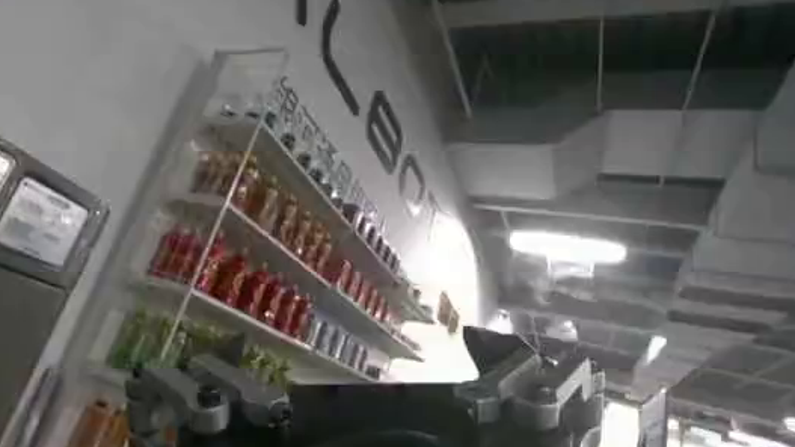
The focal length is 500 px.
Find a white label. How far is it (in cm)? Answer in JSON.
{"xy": [42, 222], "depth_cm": 63.8}
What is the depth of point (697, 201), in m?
5.146
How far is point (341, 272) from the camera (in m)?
2.588
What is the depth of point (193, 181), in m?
1.882
